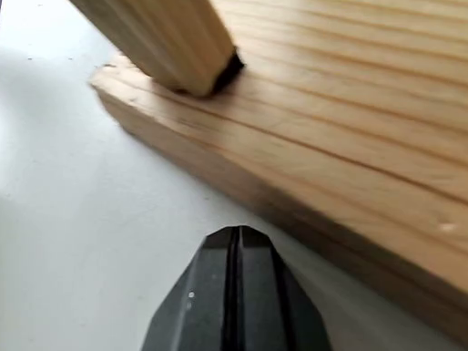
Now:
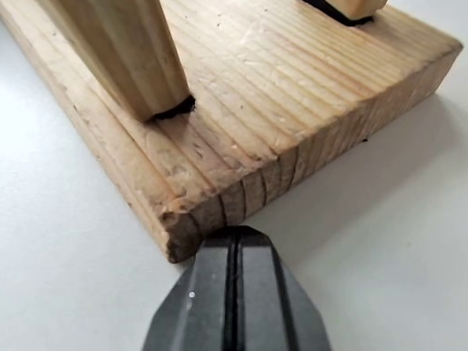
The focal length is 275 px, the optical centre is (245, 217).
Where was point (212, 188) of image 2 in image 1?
moved
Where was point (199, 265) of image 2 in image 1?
on the gripper
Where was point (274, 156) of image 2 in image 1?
moved
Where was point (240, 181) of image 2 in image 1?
moved
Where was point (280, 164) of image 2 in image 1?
moved
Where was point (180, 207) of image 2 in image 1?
moved
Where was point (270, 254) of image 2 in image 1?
on the gripper
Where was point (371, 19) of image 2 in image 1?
out of view
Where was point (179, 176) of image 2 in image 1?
moved
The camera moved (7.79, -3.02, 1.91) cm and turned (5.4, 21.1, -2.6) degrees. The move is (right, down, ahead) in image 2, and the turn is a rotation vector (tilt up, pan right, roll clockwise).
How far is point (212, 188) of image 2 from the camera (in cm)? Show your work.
Same point in image 1: it moved, so can't triangulate
Depth by eye ~ 8.4 cm
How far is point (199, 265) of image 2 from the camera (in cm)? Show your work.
Same point in image 1: it moves with the camera, so can't triangulate
Depth by eye ~ 7.5 cm
